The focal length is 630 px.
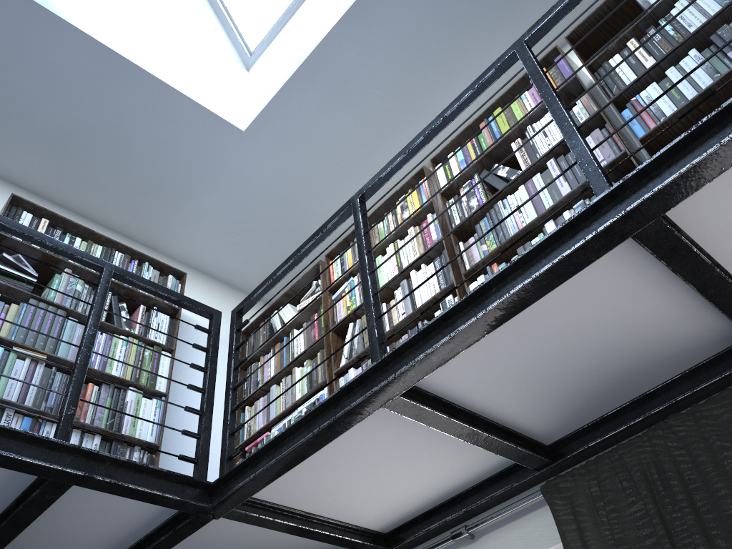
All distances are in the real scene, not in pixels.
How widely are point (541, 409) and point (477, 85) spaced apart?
1.13 m

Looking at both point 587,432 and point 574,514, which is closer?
point 574,514

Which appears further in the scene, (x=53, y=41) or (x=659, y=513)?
(x=53, y=41)

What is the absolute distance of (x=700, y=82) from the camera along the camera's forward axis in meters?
2.32

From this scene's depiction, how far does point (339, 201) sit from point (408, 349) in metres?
2.31

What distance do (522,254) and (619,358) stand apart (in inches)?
24.7

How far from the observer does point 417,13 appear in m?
3.25

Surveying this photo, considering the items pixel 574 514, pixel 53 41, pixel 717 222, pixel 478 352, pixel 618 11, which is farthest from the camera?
pixel 53 41

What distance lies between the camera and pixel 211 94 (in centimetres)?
363

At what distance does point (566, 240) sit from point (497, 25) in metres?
2.11

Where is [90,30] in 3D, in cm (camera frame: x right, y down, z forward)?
(-139, -110, 319)

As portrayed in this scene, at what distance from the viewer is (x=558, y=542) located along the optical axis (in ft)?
7.35

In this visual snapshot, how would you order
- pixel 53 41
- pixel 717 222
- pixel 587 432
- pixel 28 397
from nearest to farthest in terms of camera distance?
pixel 717 222
pixel 587 432
pixel 28 397
pixel 53 41

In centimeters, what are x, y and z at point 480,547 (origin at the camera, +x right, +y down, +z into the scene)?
(45, 116, 247)

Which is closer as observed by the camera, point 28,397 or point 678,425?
point 678,425

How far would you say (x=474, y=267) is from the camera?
278 cm

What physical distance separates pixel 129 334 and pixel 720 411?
269cm

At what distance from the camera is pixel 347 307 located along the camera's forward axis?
3466mm

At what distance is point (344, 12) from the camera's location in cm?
322

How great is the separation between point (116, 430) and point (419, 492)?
56.9 inches

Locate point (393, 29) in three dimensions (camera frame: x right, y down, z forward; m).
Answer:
(0.14, -1.14, 3.30)

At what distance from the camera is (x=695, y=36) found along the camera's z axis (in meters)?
2.42

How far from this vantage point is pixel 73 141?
358 centimetres
